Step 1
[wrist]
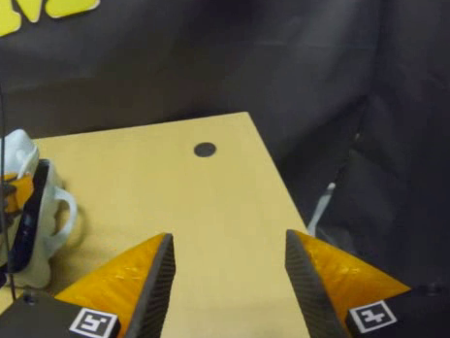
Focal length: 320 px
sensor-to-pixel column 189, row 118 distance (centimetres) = 86.4
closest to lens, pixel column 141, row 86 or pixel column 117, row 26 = pixel column 117, row 26
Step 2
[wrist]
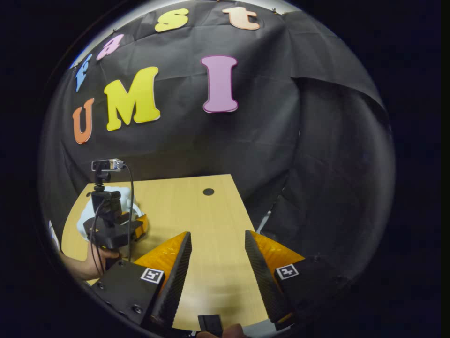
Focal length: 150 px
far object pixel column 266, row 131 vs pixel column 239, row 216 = pixel column 266, row 131
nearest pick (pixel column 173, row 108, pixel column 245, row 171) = pixel column 173, row 108
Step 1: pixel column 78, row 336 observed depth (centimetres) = 6.9
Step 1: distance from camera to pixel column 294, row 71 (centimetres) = 81.5
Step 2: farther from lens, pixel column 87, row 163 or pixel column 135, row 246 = pixel column 87, row 163
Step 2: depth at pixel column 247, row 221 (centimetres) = 57.1
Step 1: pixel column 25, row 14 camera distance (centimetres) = 58.9
